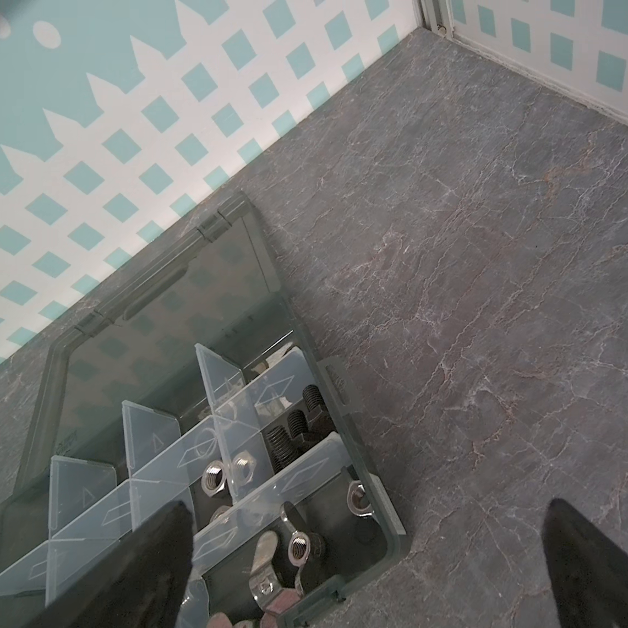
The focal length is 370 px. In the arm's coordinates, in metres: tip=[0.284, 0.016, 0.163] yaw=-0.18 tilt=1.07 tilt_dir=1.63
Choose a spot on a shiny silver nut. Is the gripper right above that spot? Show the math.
Shiny silver nut: pixel (213, 480)
Spot straight below the gripper: (468, 544)
Offset right in the picture: about -0.189 m
Offset up in the picture: about 0.045 m
Picture right, in the arm's axes = (cos(yaw), sin(yaw)) = (cos(-0.18), sin(-0.18)) = (0.984, -0.179)
Picture up, in the arm's axes = (-sin(yaw), cos(yaw)) = (0.179, 0.984)
Move = offset right * picture right + offset up * picture up = -0.189 * (0.984, -0.179) + 0.045 * (0.179, 0.984) = (-0.178, 0.078) m
Goal = tip + move = (0.284, 0.016) + (-0.178, 0.078) = (0.106, 0.094) m
Distance to move = sqrt((-0.178)^2 + 0.078^2) = 0.194 m
Lined up (within 0.02 m)? 0.194 >= 0.02, so no
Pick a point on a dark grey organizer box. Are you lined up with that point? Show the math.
Dark grey organizer box: pixel (206, 296)
Spot straight below the gripper: (468, 544)
Offset right in the picture: about -0.246 m
Offset up in the picture: about 0.224 m
Picture right, in the arm's axes = (cos(yaw), sin(yaw)) = (cos(-0.18), sin(-0.18)) = (0.984, -0.179)
Picture up, in the arm's axes = (-sin(yaw), cos(yaw)) = (0.179, 0.984)
Move = offset right * picture right + offset up * picture up = -0.246 * (0.984, -0.179) + 0.224 * (0.179, 0.984) = (-0.202, 0.264) m
Goal = tip + move = (0.284, 0.016) + (-0.202, 0.264) = (0.082, 0.280) m
Distance to move = sqrt((-0.202)^2 + 0.264^2) = 0.332 m
Lined up (within 0.02 m)? 0.332 >= 0.02, so no
